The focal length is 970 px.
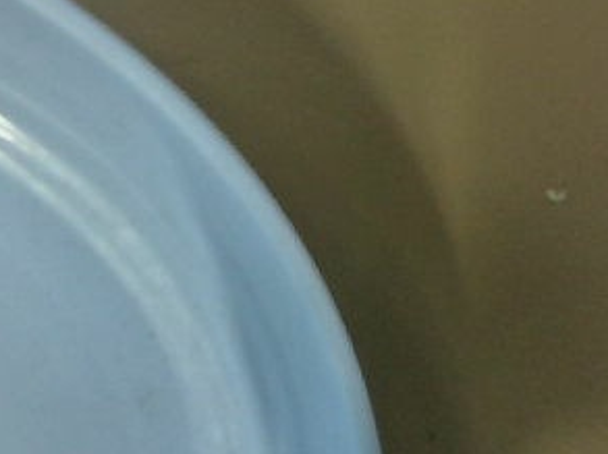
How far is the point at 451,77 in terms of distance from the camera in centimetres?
13.5

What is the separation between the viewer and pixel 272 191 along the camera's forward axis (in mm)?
140

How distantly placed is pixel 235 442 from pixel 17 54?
0.221 feet

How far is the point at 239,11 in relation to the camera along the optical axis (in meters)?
0.130

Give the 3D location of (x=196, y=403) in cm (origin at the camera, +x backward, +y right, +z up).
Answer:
(-14.8, -1.7, -2.7)

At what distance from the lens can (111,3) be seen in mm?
128

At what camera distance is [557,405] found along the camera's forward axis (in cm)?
15.7

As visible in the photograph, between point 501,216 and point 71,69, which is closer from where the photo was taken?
point 71,69

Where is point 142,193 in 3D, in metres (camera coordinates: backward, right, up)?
(-0.132, -0.022, 0.005)

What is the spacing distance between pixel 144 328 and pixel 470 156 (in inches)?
2.12

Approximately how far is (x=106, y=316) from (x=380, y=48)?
2.18 inches

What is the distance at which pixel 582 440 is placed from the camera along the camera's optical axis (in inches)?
6.30

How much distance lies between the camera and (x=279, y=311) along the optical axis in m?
0.135

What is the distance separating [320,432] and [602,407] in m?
0.049

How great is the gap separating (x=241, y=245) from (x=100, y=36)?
3.4 cm

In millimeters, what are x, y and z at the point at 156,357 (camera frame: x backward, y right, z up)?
(-145, -22, -20)

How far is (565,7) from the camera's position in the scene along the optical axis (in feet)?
0.435

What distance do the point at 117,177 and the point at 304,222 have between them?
0.093 feet

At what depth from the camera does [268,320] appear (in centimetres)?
13.7

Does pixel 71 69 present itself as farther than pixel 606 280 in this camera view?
No
